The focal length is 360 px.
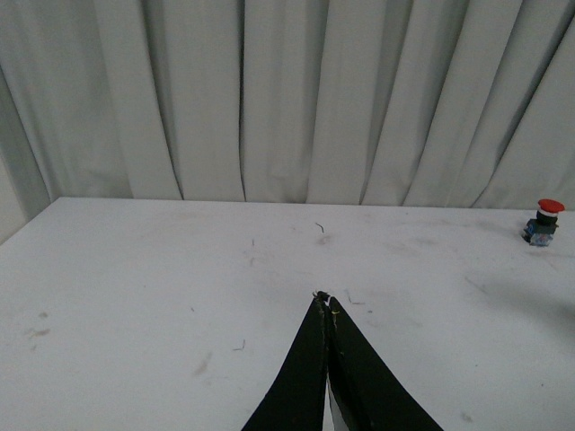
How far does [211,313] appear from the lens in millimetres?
457

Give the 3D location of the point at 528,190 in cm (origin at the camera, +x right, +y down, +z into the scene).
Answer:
(46.7, -5.8, 68.9)

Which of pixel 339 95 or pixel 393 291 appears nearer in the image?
pixel 393 291

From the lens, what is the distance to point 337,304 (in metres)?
0.093

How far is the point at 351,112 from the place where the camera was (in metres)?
0.588

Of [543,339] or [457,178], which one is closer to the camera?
[543,339]

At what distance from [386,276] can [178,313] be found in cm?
30.1

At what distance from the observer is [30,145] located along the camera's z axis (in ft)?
2.033

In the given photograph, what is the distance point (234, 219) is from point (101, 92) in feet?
0.987

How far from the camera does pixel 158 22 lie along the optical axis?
52.3cm

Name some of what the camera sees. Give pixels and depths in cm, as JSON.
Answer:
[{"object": "red-capped button", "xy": [545, 222], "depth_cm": 59.5}, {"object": "white table", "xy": [136, 297], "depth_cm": 48.0}]

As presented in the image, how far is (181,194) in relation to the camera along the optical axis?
0.698 m

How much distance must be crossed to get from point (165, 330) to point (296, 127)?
1.246 ft

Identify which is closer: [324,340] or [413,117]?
[324,340]

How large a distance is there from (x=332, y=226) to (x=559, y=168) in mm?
435

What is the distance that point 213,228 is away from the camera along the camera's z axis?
24.67 inches

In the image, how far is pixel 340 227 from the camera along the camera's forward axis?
644mm

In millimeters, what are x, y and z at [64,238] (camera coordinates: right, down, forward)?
(-371, 30, 589)
